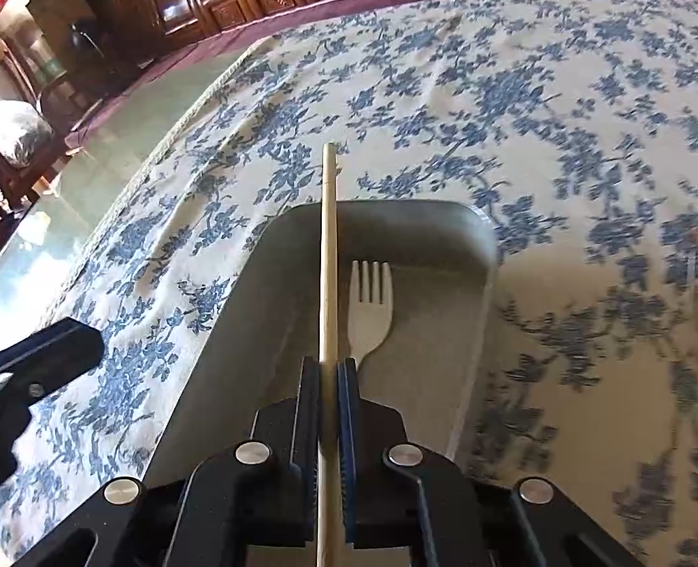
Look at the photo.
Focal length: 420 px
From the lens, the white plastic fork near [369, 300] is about 223 mm away.
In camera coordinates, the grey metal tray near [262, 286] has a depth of 220 mm.
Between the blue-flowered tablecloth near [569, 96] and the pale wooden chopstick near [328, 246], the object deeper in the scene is the blue-flowered tablecloth.
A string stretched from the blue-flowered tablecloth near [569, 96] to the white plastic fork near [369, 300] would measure 243 mm.
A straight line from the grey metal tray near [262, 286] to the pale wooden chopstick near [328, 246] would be 82 mm long.
